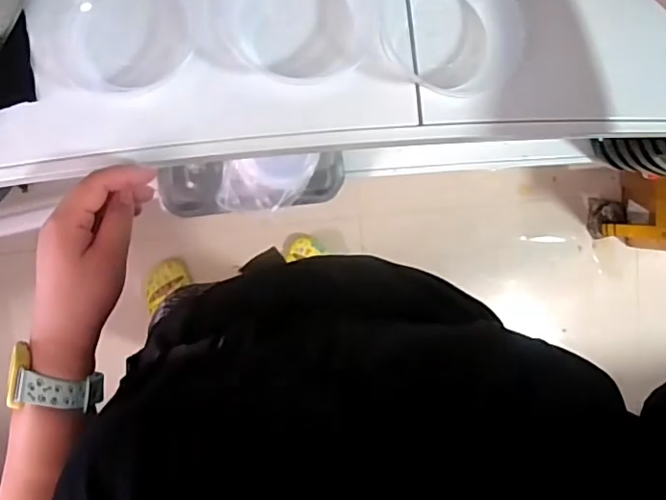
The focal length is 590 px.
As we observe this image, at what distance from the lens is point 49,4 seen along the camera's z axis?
1.332 feet

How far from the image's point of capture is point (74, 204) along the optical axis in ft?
1.204

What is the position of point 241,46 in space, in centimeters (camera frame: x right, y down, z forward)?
(-6.9, -15.4, 42.8)

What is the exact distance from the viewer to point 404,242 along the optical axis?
145.2 cm

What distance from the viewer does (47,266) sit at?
0.361 m

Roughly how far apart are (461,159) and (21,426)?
2.526 ft

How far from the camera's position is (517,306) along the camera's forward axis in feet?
4.929

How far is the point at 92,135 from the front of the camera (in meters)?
0.426

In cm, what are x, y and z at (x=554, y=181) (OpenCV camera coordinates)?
(58.8, -18.1, 149.1)

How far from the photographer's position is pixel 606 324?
1.530 meters

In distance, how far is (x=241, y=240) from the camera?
55.02 inches

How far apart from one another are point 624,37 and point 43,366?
1.786 feet

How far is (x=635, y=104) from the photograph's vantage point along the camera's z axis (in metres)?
0.482

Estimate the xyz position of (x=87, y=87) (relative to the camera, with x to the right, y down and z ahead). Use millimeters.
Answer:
(-190, -125, 418)
